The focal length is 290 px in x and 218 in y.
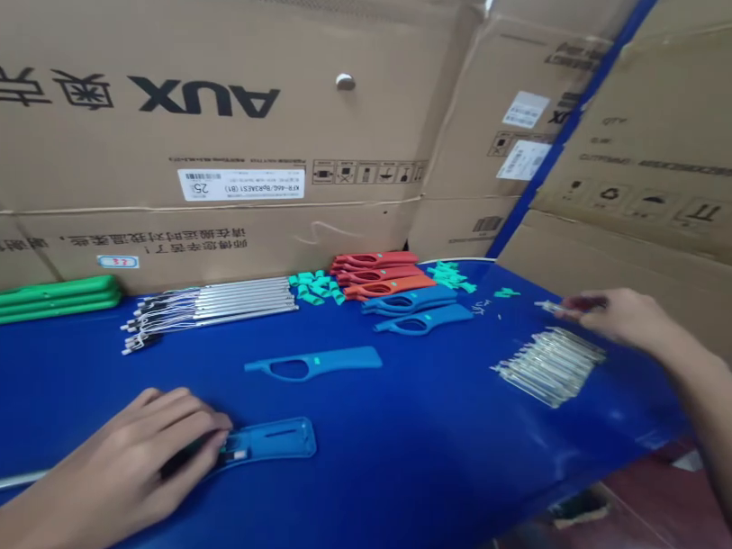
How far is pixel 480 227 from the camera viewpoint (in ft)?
1.953

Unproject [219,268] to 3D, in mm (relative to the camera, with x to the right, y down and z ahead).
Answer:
(-220, -12, 408)

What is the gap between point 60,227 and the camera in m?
0.284

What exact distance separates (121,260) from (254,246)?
17.1cm

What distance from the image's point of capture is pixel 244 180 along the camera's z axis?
1.047 feet

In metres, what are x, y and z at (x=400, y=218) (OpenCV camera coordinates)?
(0.055, -0.123, 0.477)

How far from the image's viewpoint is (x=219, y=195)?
32.1 cm

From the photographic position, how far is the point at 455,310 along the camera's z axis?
1.474ft

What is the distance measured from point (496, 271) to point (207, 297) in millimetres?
585

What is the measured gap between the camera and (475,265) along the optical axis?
69.7 centimetres

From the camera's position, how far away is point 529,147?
482 millimetres

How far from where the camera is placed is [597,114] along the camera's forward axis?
1.410 ft

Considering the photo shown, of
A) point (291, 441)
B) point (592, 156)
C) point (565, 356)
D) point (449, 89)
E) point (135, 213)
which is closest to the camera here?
point (291, 441)

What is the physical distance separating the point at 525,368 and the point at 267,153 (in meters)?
0.441

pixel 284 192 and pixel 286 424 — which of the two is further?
pixel 284 192

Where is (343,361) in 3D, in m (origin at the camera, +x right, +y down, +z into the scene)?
(-0.027, 0.128, 0.334)

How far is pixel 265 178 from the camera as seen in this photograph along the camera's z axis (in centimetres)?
32.9

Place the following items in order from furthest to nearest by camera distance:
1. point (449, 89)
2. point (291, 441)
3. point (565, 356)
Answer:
point (565, 356) → point (449, 89) → point (291, 441)

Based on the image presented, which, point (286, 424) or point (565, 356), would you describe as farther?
point (565, 356)

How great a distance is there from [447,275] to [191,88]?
48.7cm

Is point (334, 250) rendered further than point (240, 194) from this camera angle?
Yes

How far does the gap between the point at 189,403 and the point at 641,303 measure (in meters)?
0.439

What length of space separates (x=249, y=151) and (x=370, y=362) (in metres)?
0.343
